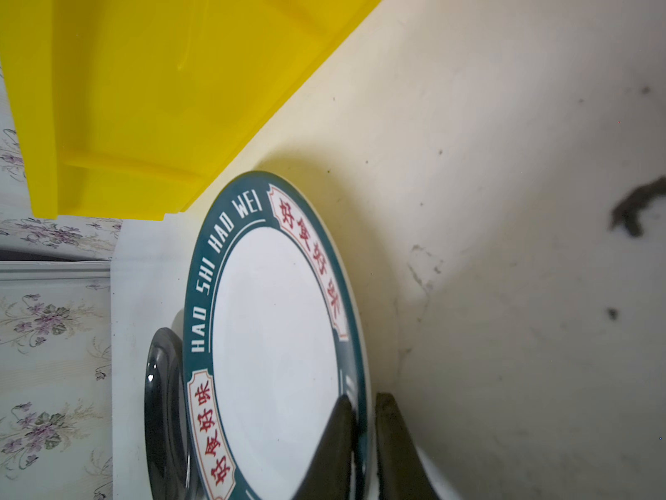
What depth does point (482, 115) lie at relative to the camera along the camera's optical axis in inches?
2.97

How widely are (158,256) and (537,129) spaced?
0.412 meters

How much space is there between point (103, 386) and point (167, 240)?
593 millimetres

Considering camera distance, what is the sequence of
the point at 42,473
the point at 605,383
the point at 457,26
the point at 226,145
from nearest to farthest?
1. the point at 605,383
2. the point at 457,26
3. the point at 226,145
4. the point at 42,473

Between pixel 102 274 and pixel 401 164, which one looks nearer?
pixel 401 164

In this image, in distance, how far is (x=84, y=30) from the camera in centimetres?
10.4

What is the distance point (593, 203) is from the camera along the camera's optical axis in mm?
57

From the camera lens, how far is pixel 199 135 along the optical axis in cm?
17.2

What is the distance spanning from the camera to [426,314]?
0.284 feet

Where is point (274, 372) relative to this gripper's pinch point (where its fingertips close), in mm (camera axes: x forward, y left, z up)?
(52, 38, -8)

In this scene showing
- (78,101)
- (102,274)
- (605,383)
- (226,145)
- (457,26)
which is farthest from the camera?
(102,274)

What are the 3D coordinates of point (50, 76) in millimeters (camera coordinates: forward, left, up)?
(117, 106, 61)

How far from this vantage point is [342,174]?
0.118 meters

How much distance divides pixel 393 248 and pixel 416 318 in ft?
0.076

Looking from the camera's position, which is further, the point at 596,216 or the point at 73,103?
the point at 73,103

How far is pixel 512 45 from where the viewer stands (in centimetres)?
7.0

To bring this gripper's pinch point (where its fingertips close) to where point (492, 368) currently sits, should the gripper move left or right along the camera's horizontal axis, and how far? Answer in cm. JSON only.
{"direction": "right", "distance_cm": 3.4}

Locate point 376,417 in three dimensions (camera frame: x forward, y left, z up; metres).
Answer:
(0.079, -0.013, -0.045)

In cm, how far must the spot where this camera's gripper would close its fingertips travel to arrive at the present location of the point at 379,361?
1.6

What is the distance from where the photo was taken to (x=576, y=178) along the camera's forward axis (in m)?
0.059

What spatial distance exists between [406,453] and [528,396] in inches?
1.30

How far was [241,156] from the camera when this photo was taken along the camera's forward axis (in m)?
0.197

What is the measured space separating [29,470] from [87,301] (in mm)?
320

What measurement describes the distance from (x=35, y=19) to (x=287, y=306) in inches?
4.87

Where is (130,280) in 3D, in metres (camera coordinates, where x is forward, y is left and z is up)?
(0.535, 0.354, -0.051)

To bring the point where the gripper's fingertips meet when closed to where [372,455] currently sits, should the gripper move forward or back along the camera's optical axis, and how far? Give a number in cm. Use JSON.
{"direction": "back", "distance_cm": 2.9}

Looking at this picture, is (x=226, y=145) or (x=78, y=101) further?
(x=226, y=145)
